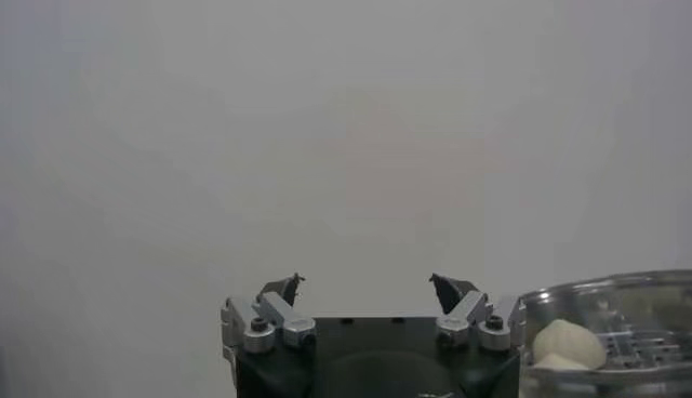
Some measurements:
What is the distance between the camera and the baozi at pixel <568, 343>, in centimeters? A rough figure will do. It's about 42 centimeters away.
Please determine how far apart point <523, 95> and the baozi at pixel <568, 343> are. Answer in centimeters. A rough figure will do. Around 49 centimeters.
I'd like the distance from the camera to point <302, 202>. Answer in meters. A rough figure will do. Roughly 0.68 meters.
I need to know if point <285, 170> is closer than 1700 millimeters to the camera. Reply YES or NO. YES
